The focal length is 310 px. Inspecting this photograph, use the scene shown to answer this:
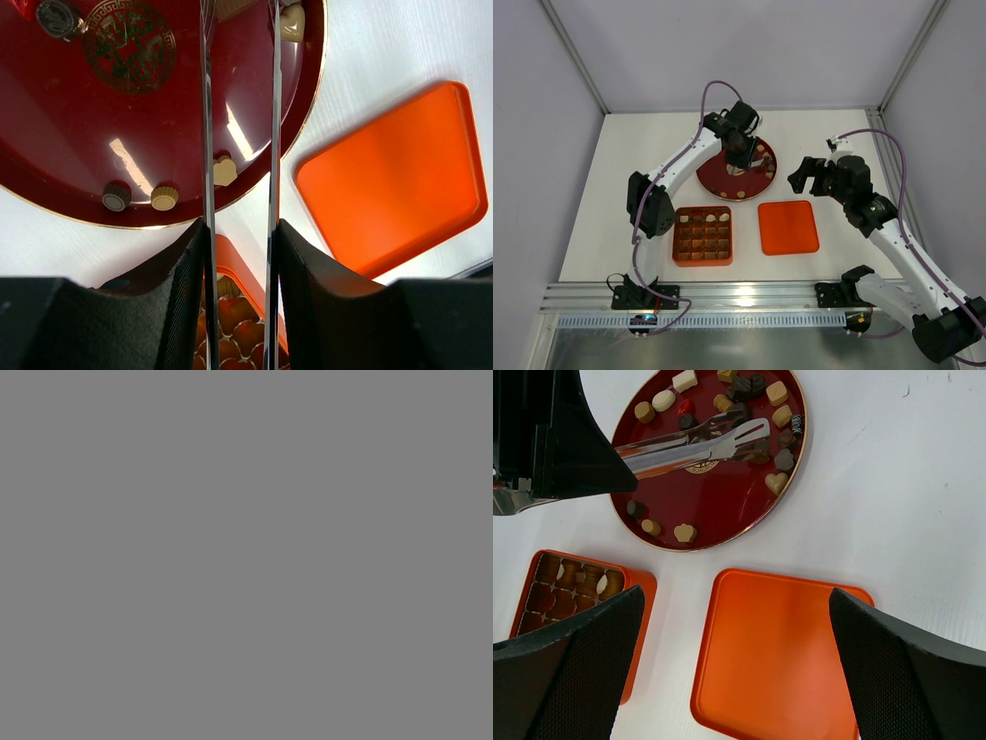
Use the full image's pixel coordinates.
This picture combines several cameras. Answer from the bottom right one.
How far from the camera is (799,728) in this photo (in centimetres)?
32.1

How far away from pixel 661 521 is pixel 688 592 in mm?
112

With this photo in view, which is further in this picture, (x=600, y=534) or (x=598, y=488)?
(x=600, y=534)

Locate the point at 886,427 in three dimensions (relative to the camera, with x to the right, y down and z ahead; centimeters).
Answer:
(16.7, -14.5, 34.5)

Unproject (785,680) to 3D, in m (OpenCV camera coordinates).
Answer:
(0.051, 0.137, 0.335)

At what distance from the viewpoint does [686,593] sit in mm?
401

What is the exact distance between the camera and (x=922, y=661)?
0.233 feet

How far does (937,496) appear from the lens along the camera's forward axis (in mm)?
313

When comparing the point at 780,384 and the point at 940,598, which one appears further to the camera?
the point at 780,384

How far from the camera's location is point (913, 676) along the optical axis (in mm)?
75

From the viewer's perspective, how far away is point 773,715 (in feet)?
1.094

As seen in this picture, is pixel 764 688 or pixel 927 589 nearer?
pixel 927 589

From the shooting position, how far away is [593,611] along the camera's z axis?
10.5 centimetres

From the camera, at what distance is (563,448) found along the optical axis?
0.683ft

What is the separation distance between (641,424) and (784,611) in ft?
1.200

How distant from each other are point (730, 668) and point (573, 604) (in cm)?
23.4

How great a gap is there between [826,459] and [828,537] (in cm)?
9.6
